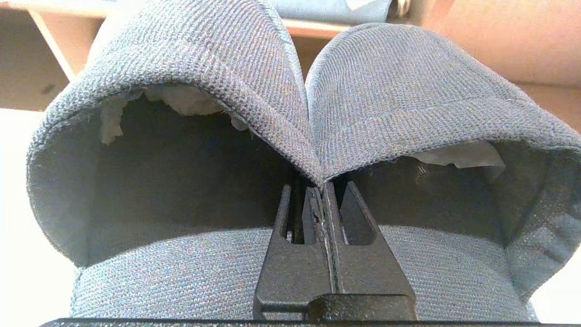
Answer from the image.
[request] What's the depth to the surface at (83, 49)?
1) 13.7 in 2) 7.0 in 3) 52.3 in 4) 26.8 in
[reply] 4
